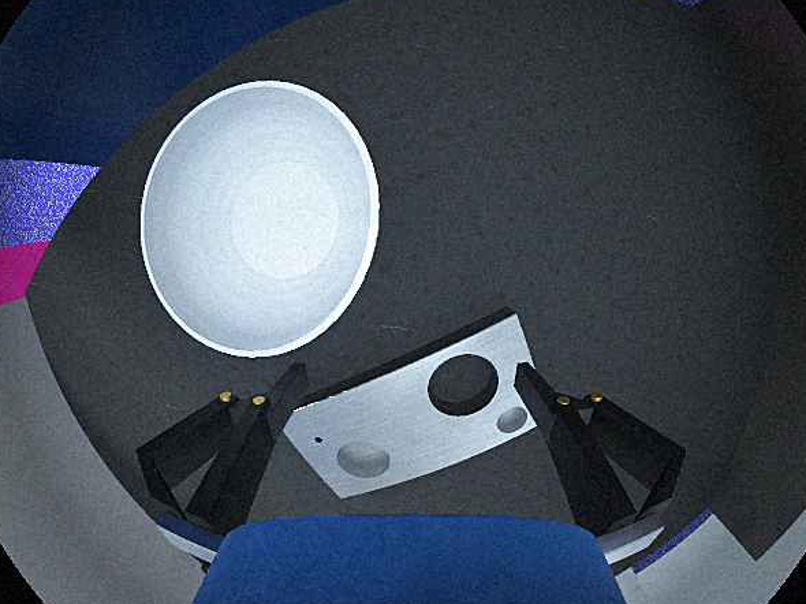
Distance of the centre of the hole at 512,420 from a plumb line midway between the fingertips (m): 0.084
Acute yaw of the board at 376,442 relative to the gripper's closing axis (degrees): 25
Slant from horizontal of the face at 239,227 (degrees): 1
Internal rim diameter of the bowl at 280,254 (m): 0.110
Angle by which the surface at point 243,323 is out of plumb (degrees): 16
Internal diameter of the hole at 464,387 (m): 0.042
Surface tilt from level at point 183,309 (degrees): 87
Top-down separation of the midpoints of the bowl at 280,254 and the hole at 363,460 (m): 0.158
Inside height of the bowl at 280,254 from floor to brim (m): 0.052
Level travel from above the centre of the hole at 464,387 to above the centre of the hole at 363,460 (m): 0.085
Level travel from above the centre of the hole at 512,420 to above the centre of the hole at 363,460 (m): 0.101
